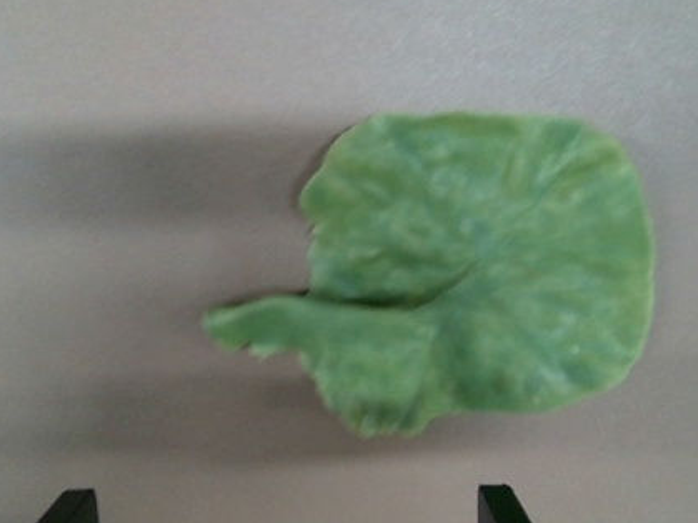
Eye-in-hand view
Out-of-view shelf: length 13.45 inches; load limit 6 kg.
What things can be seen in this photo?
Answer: A green lettuce-like leaf lies on a plain surface, with two dark gripper tips at the bottom edge.
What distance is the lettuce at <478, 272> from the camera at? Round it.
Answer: around 21 cm
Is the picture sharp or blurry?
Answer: Blurry
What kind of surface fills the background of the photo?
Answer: A plain, greyish-beige surface
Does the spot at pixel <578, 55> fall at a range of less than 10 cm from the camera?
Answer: no
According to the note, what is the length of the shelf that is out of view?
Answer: 13.45 inches
